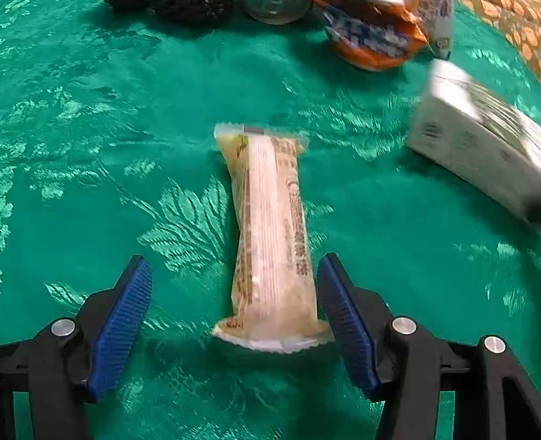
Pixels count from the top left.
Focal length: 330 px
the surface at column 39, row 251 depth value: 123 mm.
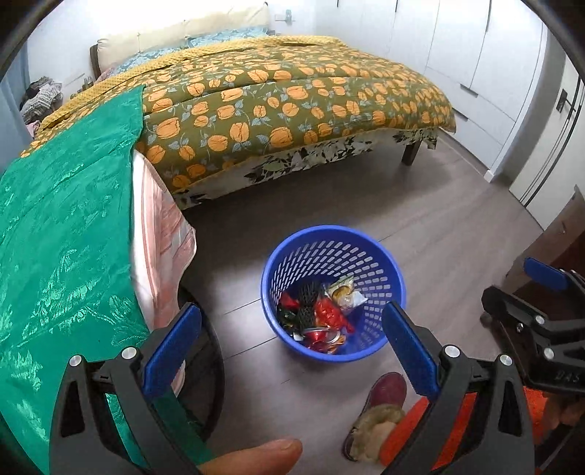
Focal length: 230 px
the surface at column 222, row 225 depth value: 740 mm.
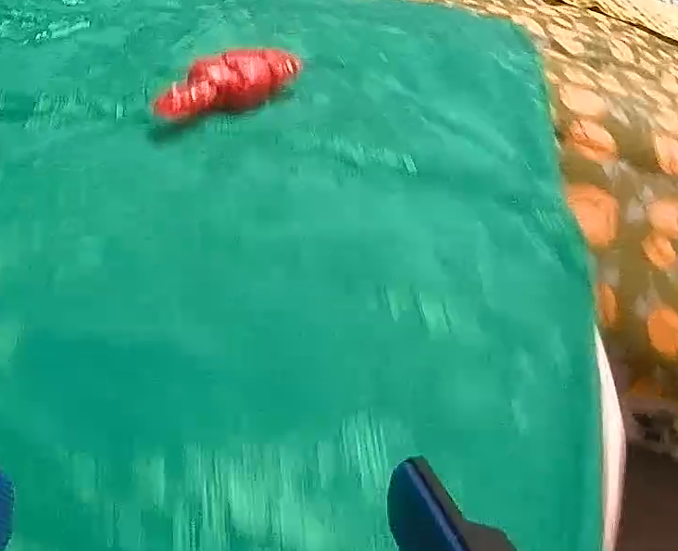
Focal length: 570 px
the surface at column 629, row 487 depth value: 715 mm.
